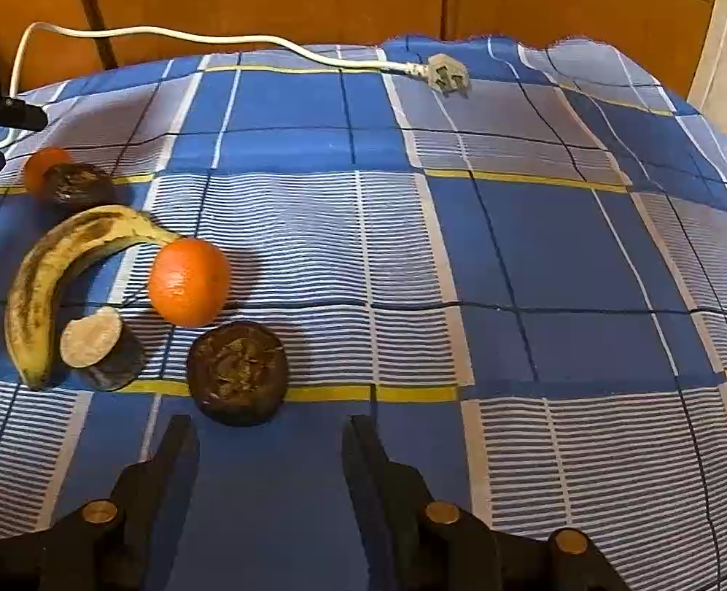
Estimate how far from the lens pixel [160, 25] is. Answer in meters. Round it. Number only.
0.39

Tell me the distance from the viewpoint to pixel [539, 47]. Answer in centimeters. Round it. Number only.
44

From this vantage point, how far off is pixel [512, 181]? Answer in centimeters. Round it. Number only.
29

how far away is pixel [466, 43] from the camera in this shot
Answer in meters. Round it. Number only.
0.44

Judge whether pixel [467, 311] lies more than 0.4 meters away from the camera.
no

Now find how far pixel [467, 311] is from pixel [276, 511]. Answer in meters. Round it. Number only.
0.13

